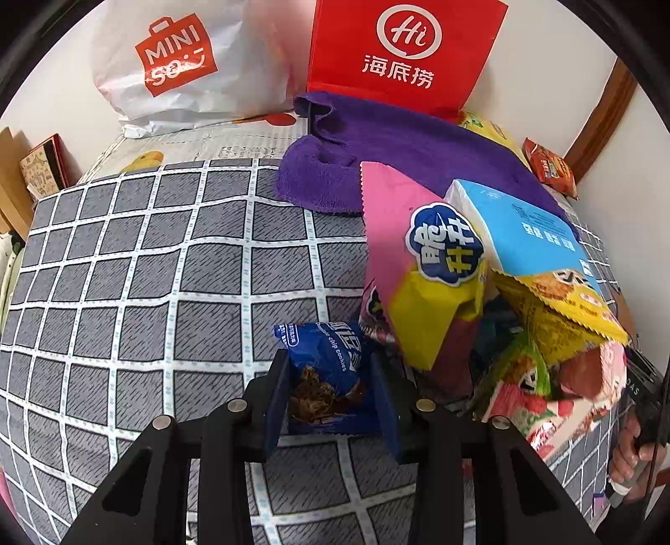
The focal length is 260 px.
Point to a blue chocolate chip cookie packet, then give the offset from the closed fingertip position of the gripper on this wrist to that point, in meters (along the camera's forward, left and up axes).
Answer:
(324, 356), offset (-0.017, 0.002, 0.005)

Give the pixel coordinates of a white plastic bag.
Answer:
(184, 67)

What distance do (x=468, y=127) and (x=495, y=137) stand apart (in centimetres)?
6.0

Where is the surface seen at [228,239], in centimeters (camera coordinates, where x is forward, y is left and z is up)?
(15.5, 6.5, 3.3)

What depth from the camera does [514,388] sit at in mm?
86

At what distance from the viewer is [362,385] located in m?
0.112

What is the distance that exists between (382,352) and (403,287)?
3.6 centimetres

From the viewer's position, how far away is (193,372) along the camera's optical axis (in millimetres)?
112

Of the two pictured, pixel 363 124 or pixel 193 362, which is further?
pixel 363 124

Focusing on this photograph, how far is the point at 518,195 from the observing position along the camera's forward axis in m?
0.267

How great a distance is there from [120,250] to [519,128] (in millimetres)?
700

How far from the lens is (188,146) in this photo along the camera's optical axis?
0.218 metres

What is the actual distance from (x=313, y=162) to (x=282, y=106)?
21.2cm

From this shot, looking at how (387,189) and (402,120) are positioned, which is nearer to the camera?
(387,189)

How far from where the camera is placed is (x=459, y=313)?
90mm

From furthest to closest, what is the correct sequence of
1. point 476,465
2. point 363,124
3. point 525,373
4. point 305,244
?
point 363,124 > point 305,244 > point 525,373 > point 476,465

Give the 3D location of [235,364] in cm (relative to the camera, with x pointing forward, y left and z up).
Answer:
(11.9, 4.7, -3.7)

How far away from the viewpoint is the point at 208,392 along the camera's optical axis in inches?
4.28

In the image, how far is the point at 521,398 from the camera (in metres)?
0.083

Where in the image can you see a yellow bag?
(561, 310)
